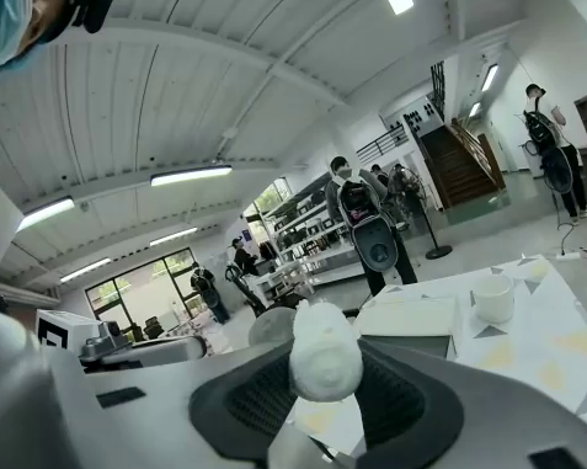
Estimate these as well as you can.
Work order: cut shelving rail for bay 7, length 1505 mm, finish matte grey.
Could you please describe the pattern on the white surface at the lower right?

Grey triangles and pale yellow patches

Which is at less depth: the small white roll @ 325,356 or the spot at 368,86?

The small white roll @ 325,356.

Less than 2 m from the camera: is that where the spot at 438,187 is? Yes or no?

No.

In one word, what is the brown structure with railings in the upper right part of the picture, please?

Staircase

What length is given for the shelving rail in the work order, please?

The shelving rail's length is given as 1505 mm.

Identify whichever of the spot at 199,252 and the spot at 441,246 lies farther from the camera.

The spot at 199,252.

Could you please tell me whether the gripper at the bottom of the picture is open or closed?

The gripper is closed around a white object.

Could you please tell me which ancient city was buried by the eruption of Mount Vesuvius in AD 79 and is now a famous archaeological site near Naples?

The city was Pompeii.

